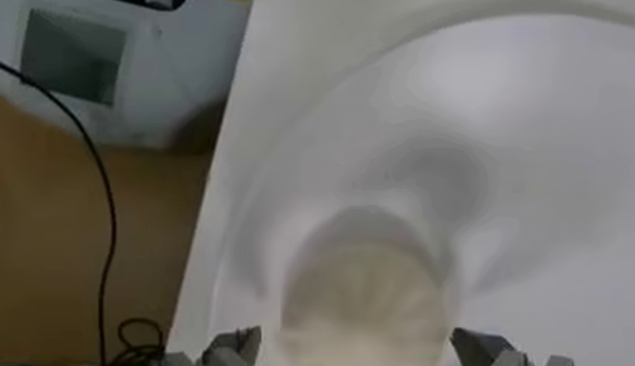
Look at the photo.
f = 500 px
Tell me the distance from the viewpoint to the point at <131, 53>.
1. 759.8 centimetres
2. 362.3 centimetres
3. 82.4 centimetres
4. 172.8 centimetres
3
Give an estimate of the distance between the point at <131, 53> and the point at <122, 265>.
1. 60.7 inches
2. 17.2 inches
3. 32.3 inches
2
